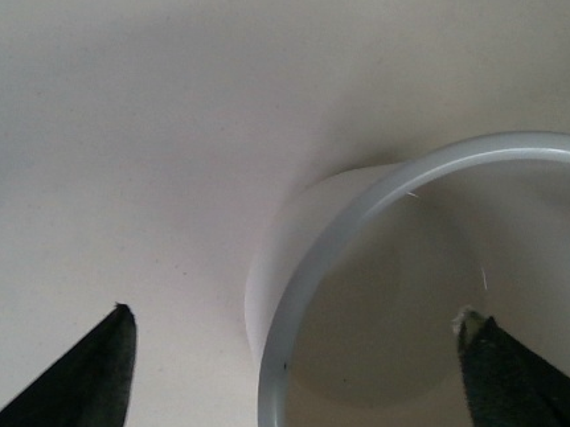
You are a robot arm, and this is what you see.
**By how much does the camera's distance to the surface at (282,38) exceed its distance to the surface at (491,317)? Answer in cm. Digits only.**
7.0

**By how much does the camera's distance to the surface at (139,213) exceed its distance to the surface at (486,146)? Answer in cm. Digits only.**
7.5

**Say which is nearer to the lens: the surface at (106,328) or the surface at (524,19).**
surface at (106,328)

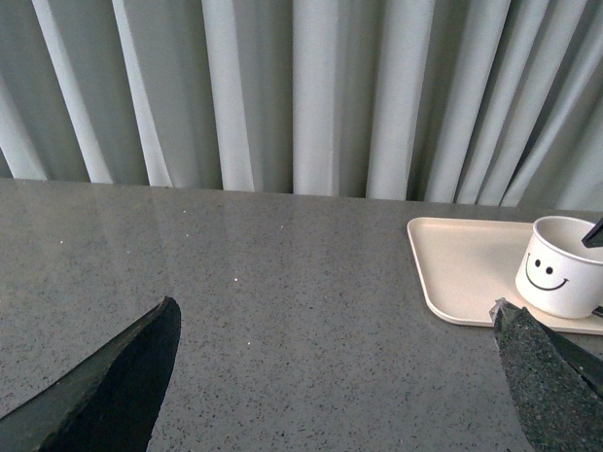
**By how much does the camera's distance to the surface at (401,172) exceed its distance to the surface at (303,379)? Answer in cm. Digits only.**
31.0

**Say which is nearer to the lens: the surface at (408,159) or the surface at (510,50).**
surface at (510,50)

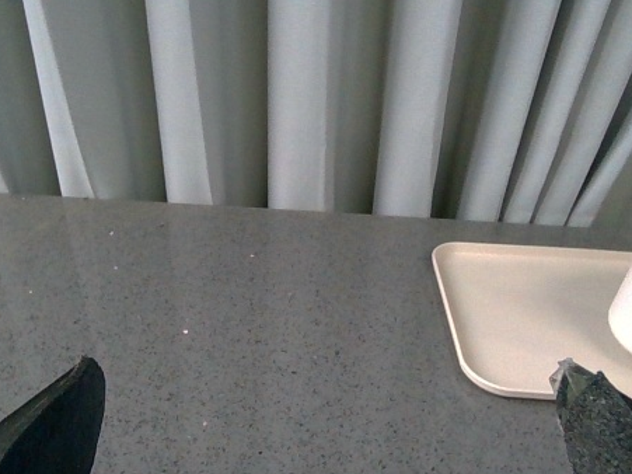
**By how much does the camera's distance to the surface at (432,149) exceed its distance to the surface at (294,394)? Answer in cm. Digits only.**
24.0

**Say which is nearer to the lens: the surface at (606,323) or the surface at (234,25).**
surface at (606,323)

